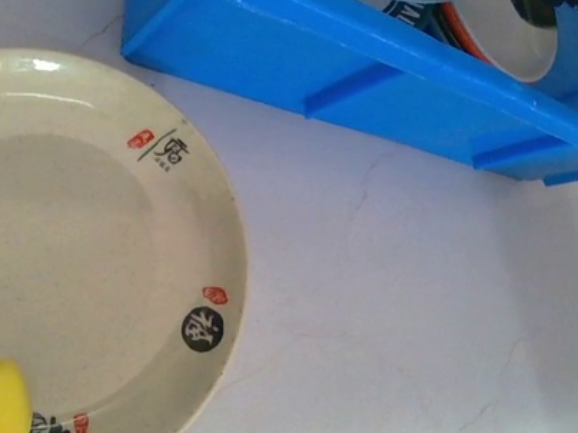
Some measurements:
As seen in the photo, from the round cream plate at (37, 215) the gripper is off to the right.
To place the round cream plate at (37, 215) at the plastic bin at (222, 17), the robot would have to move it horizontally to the right in the image.
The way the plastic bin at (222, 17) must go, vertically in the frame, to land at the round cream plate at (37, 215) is down.
